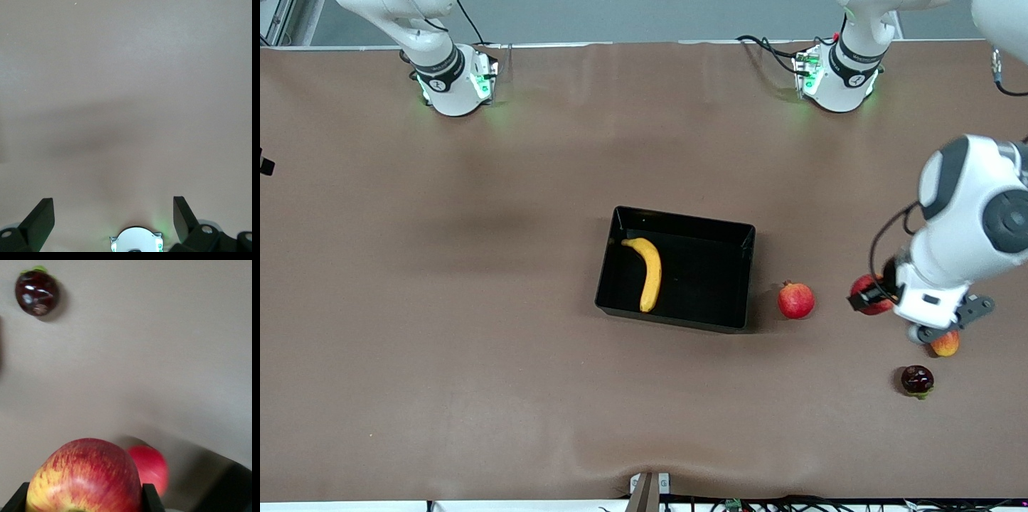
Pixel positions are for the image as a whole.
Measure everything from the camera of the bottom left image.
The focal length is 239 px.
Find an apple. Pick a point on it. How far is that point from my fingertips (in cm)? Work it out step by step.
Where the fingertips would meet: at (87, 500), depth ≈ 16.4 cm
Apple: at (83, 497), depth ≈ 12.2 cm
Forward = object depth - fingertip depth = 12.2 - 16.4 = -4.2 cm
Right of the fingertips ≈ 0.1 cm
Down from the fingertips ≈ -1.7 cm
Straight-line distance = √(forward² + right² + down²) = √((-4.2)² + 0.1² + (-1.7)²) = 4.5 cm
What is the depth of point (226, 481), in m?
0.370
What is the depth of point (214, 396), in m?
0.372
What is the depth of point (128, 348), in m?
0.367
